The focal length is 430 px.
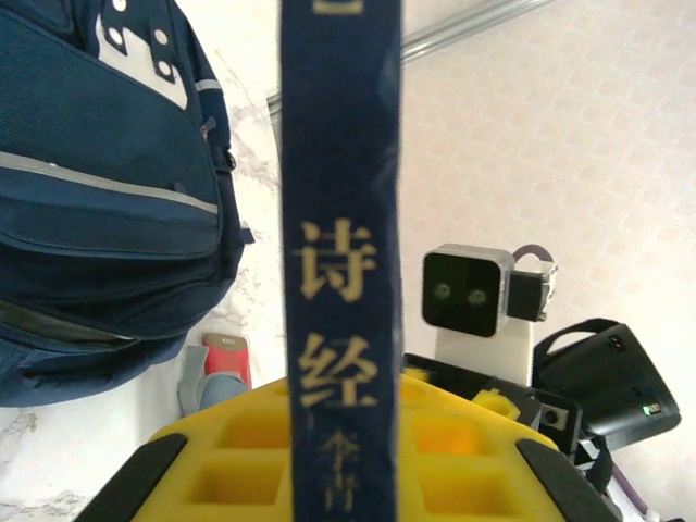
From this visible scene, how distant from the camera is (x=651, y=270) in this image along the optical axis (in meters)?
0.663

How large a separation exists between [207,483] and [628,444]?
0.292m

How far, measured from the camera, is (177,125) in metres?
0.415

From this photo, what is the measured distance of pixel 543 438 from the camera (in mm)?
64

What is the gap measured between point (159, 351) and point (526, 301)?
0.882ft

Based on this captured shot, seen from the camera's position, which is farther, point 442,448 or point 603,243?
point 603,243

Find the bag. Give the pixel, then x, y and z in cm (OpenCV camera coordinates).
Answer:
(103, 196), at (-17.2, -4.5, 30.0)

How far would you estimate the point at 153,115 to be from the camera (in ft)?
1.263

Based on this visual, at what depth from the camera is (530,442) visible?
0.064m

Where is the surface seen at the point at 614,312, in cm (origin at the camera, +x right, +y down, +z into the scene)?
(42.7, 8.5, 67.1)

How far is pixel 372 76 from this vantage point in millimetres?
43

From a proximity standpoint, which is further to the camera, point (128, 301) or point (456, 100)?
point (456, 100)

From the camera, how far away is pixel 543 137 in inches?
29.06

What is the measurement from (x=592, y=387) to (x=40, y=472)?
13.88 inches

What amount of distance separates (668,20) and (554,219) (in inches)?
14.63

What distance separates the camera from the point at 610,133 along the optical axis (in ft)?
2.310

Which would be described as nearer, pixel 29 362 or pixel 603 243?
pixel 29 362

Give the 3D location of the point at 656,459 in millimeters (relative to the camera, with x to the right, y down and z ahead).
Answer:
(469, 303, 638)
